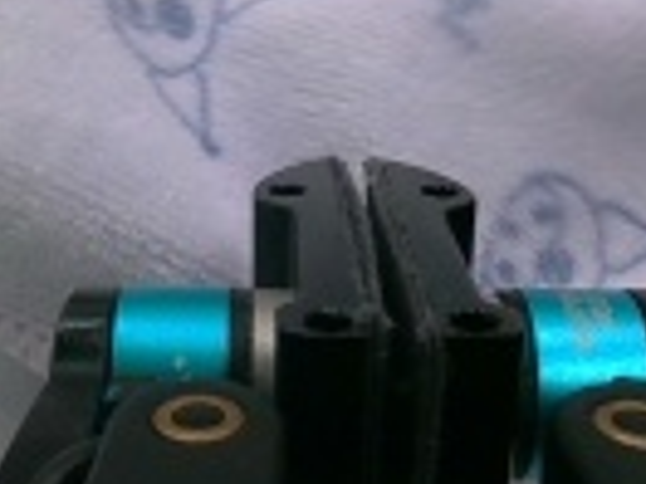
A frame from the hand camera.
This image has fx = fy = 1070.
Input: Estimate the camera's range to pixel [433, 383]. I need it in metres.
Output: 0.081 m
Input: Between pixel [95, 476] and pixel [369, 305], how far is it in metres?
Output: 0.028 m
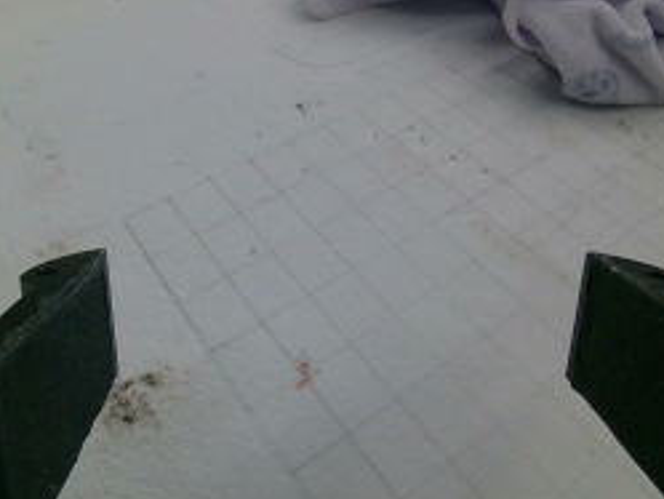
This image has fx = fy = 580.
Input: Estimate the camera's range to pixel [281, 478]. I need it in metres.
Output: 0.163 m
Input: Between pixel [22, 425] and pixel [281, 478], how far is it in metres?
Output: 0.108 m
